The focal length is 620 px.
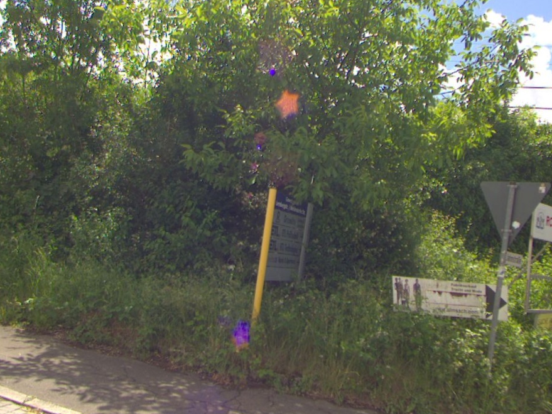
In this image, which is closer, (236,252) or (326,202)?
(236,252)

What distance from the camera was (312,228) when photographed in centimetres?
886

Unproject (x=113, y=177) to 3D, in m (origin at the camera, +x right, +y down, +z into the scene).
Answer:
(-2.74, -0.47, 10.31)

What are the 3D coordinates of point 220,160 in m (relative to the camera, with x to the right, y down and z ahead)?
(-0.76, -0.60, 8.45)

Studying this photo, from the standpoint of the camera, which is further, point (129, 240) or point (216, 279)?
point (129, 240)

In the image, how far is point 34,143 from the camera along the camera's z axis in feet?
34.5

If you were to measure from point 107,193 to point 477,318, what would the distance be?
6.17 metres

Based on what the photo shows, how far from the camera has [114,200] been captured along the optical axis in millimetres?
10384

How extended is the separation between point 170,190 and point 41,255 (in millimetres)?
2089

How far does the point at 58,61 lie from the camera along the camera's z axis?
458 inches

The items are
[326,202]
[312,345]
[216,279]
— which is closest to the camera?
[312,345]

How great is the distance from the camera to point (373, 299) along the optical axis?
7624mm

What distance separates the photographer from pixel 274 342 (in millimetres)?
7107

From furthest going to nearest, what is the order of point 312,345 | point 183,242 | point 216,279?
point 183,242 → point 216,279 → point 312,345

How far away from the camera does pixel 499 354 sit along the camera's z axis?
758 centimetres

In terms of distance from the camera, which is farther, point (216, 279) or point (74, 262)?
point (74, 262)

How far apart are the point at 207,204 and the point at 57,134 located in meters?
3.88

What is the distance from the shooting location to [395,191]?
8.91m

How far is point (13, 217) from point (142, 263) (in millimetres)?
2401

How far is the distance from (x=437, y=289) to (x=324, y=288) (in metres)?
1.57

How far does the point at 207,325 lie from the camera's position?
725 centimetres

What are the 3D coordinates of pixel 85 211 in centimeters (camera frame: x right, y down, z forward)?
(-298, 7, 950)

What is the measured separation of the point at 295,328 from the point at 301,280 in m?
1.54
